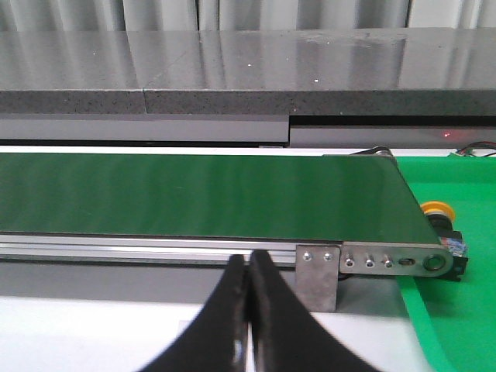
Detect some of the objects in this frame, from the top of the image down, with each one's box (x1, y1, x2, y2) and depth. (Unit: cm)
- green conveyor belt: [0, 153, 437, 243], 34.4 cm
- green conveyor belt: [398, 157, 496, 372], 30.3 cm
- orange ring: [420, 201, 456, 222], 39.2 cm

